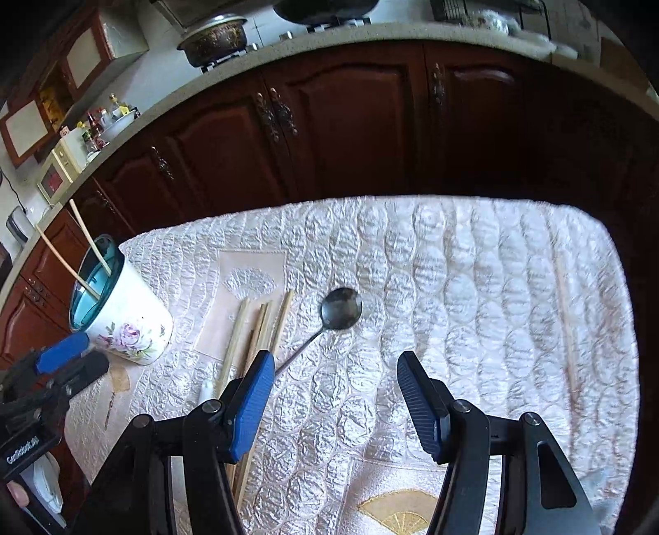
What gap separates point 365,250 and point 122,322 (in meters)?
0.274

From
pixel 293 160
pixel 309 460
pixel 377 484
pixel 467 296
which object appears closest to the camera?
pixel 377 484

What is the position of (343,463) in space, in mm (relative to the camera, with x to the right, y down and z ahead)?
(9, 130, 162)

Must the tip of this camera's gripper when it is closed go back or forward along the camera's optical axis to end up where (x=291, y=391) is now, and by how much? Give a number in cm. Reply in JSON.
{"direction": "forward", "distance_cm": 7.9}

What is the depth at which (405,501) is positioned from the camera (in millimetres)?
132

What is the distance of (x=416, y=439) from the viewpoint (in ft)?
0.521

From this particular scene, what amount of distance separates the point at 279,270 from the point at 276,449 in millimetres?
179

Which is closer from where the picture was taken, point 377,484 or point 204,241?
point 377,484

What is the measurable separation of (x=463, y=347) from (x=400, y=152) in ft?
1.990

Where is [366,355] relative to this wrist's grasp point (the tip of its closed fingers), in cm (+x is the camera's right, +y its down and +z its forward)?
(2.8, 1.7, 8.3)

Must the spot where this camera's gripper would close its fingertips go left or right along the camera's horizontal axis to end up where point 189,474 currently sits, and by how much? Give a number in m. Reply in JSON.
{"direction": "left", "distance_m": 0.038}

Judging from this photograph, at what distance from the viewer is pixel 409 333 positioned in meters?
0.212

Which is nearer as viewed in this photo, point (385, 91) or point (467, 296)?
point (467, 296)

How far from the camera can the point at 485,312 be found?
0.197 meters

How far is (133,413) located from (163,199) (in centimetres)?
80.4

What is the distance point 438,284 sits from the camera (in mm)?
218

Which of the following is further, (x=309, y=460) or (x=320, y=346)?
(x=320, y=346)

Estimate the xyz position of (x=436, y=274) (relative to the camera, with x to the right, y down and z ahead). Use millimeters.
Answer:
(96, -17, 219)

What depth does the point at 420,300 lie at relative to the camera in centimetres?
22.1

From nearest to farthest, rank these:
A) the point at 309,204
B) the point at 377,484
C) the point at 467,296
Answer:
1. the point at 377,484
2. the point at 467,296
3. the point at 309,204

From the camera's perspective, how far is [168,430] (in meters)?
0.064

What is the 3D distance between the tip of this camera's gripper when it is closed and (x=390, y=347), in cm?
9.6

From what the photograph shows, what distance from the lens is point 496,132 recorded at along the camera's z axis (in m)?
0.493

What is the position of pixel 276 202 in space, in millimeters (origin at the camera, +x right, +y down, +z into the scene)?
(-181, -294, 777)

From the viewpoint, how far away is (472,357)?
0.606 feet

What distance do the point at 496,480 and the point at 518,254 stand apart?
0.198 meters

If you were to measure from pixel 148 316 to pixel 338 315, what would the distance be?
226 mm
